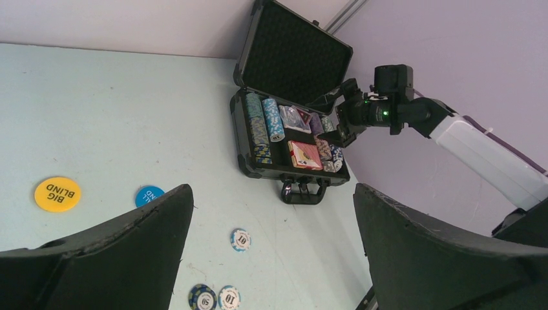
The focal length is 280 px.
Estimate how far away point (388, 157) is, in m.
0.851
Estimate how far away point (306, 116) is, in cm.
73.4
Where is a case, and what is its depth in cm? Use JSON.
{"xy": [291, 66], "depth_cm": 71.7}
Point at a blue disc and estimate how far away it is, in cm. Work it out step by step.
Pixel: (145, 194)
Edges: (135, 201), (158, 188)
Apparent size = sqrt((158 - 135)^2 + (201 - 188)^2) = 26 px
True size: about 4.0 cm
Distance from the camera = focal length * true size / apparent size = 280 * 4.0 / 26 = 43.1 cm
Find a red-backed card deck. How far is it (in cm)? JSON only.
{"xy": [305, 155], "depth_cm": 67.1}
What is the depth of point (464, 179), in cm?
72.8
